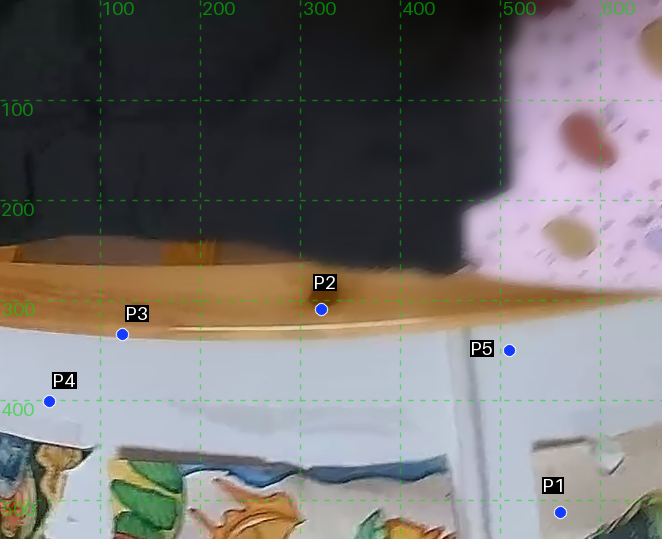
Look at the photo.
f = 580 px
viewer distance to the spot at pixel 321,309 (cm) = 40
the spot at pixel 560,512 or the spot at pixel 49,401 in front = spot at pixel 560,512
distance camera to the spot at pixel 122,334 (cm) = 43
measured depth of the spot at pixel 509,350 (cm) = 44
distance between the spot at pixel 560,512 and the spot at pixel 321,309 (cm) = 23
